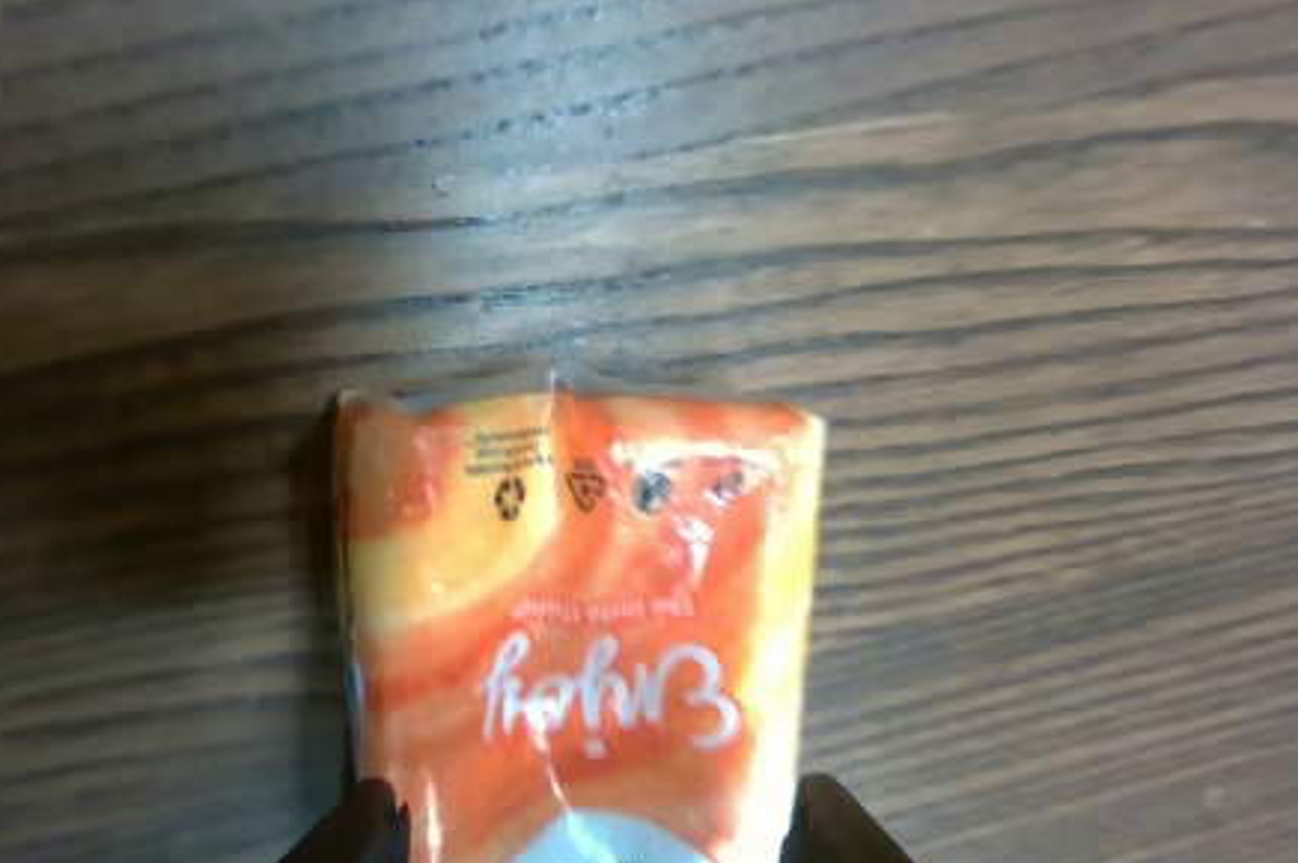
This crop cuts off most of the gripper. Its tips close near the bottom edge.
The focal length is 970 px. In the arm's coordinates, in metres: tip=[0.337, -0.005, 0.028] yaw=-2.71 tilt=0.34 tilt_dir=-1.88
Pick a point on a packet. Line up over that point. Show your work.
Packet: pixel (590, 855)
Spot straight below the gripper: (546, 775)
Offset right in the image ≈ 0.005 m
Offset up in the image ≈ -0.010 m
Image right, in the arm's axes = (cos(yaw), sin(yaw)) = (cos(-2.71), sin(-2.71)) = (-0.908, -0.418)
Image up, in the arm's axes = (-sin(yaw), cos(yaw)) = (0.418, -0.908)
Move = offset right * image right + offset up * image up = 0.005 * (-0.908, -0.418) + (-0.010) * (0.418, -0.908) = (-0.009, 0.007) m
New position = tip + move = (0.337, -0.005) + (-0.009, 0.007) = (0.328, 0.002) m
Distance to move = sqrt((-0.009)^2 + 0.007^2) = 0.011 m
Lined up to begin with (within 0.02 m)? 0.011 < 0.02, so yes
